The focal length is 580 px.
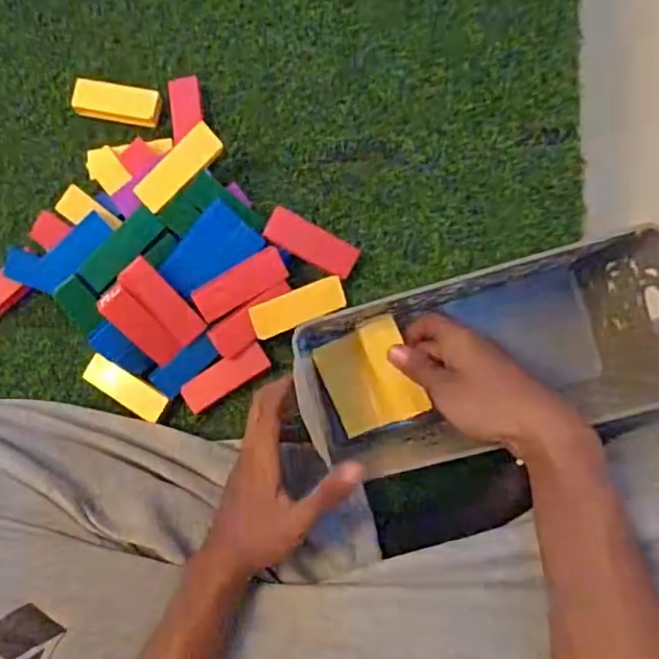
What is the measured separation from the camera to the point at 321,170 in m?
0.59

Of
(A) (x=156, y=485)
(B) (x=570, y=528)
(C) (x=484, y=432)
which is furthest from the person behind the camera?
(A) (x=156, y=485)

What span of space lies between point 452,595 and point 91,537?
0.895ft

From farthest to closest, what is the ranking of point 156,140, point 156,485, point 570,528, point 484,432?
point 156,140
point 156,485
point 484,432
point 570,528

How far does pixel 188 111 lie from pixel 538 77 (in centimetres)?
32.1

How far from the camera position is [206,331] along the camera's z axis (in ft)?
1.74

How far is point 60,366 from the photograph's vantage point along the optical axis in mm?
551

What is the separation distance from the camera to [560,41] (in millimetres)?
598

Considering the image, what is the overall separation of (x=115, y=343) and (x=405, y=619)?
0.34 metres

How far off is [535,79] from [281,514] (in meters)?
0.45

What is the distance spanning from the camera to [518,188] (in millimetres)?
581

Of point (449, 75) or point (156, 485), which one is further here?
point (449, 75)

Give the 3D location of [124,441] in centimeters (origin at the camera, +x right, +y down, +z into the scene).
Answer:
(-18.4, 10.1, 48.8)

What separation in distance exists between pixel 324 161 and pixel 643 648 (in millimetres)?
458

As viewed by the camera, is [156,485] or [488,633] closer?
[488,633]

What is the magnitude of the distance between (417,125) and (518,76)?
96 millimetres

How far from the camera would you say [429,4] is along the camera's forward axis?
24.03 inches

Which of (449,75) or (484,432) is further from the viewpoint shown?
(449,75)

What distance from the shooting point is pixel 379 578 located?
43.0 centimetres

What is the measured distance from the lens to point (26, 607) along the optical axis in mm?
381

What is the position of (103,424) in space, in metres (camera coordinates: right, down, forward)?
(-0.206, 0.087, 0.494)

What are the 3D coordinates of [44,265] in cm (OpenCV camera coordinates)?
(-27.2, -5.9, 52.3)

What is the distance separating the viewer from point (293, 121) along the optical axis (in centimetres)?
60.0
